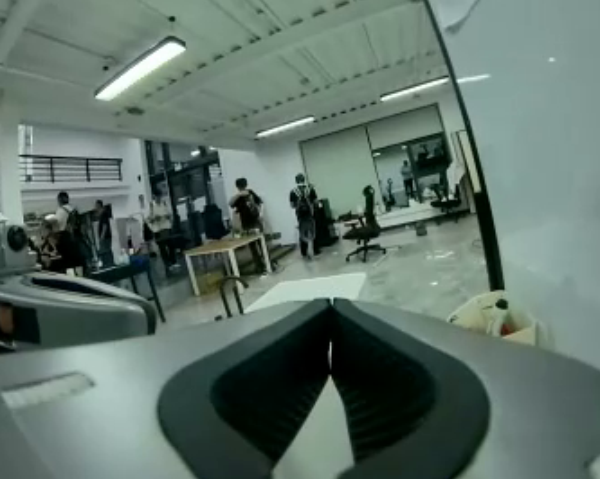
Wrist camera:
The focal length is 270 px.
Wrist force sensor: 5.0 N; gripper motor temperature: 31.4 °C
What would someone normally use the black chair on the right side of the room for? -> It is normally used for sitting on, such as while working at a desk.
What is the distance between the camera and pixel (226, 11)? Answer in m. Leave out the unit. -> 1.81
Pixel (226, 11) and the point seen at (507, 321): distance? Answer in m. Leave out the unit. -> 2.72
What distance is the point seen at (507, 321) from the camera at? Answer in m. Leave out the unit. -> 0.38
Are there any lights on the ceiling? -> Yes, there are.
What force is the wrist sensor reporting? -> The wrist sensor is reporting a force of 5.0 N.
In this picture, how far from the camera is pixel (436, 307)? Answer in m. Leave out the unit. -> 2.32
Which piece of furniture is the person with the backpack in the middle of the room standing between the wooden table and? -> The black office chair.
